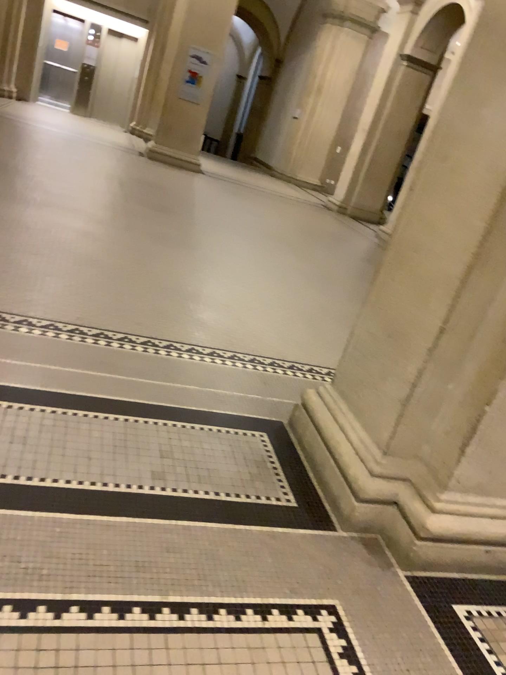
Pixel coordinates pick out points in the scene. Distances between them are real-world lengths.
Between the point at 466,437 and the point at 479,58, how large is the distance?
1.28 meters

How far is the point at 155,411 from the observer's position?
7.91 ft

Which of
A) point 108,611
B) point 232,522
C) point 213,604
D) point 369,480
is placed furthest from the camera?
point 369,480

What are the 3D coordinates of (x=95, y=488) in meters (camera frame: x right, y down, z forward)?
(-0.52, 0.52, 1.86)

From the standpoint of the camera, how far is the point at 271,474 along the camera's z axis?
7.36 feet

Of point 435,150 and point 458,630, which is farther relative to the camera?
point 435,150

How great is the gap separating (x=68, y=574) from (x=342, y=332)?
3.02 meters

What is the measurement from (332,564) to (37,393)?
1.33 metres

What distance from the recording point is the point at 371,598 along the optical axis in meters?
1.76

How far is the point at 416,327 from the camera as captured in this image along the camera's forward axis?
1.97 meters

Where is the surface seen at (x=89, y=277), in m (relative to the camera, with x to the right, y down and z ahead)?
(-1.09, -0.36, 3.75)

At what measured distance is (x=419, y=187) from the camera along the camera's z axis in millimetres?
2061

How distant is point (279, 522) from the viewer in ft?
6.48

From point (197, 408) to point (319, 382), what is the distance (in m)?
0.60

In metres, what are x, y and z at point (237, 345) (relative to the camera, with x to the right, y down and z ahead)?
(-0.09, 0.09, 3.37)

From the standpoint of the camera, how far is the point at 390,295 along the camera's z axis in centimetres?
215

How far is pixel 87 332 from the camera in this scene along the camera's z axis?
2.95 m

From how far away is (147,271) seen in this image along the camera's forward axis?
4.21 metres

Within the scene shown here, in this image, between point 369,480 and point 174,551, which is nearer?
point 174,551

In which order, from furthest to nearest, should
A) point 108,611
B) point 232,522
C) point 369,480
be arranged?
point 369,480 > point 232,522 > point 108,611

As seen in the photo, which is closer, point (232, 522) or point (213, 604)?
point (213, 604)

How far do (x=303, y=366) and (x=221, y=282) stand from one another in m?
1.43

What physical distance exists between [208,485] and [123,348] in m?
1.08
